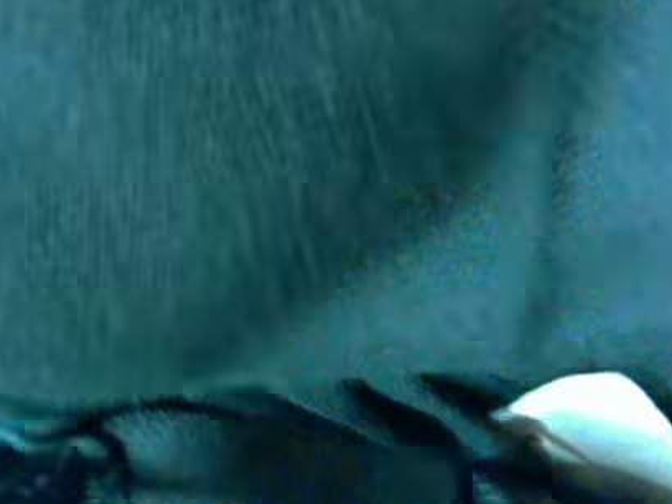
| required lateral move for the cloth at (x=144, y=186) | Left |
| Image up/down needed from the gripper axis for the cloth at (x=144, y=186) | Up |
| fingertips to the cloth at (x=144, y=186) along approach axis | 0.9 cm |
